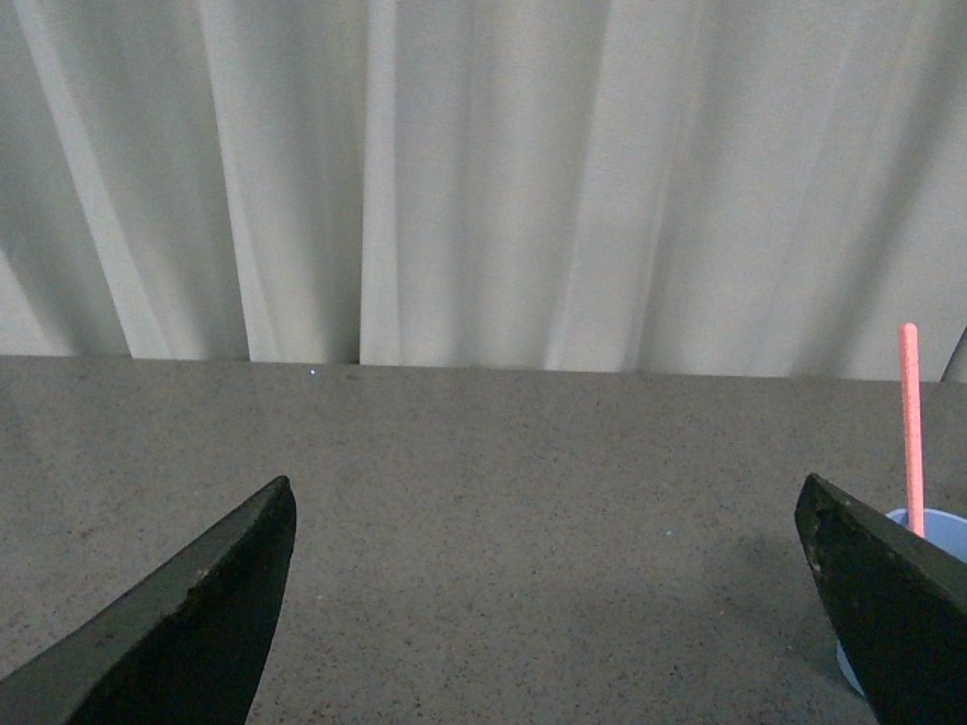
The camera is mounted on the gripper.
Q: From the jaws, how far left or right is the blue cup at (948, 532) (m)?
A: right by 0.258
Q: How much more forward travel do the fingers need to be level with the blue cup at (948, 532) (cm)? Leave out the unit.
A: 17.3
